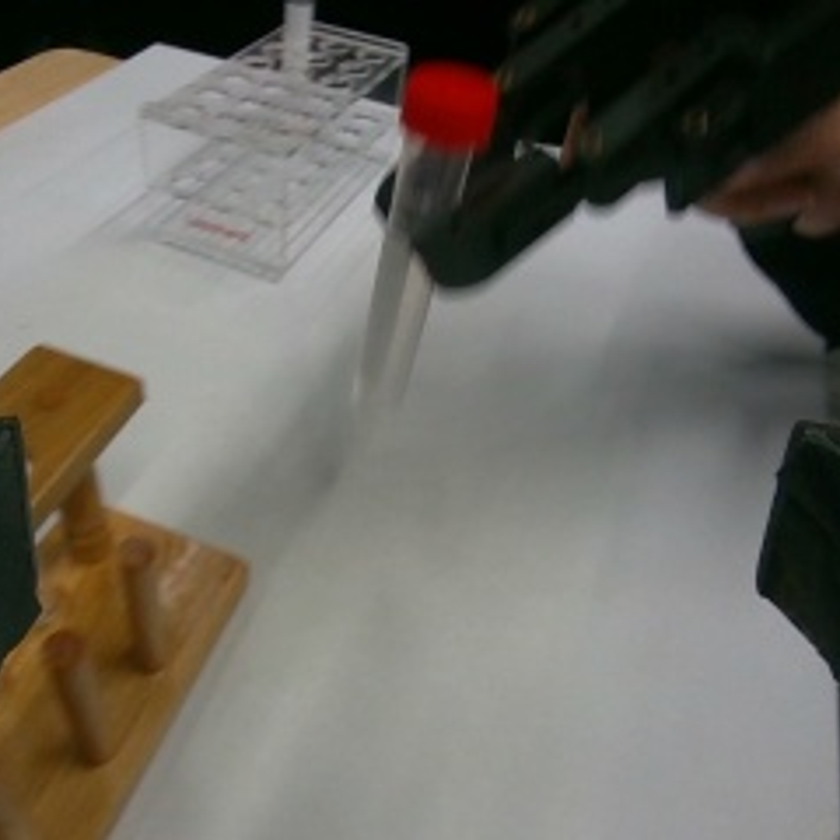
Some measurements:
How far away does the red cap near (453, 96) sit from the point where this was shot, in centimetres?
16.4
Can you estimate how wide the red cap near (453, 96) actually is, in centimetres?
2.0
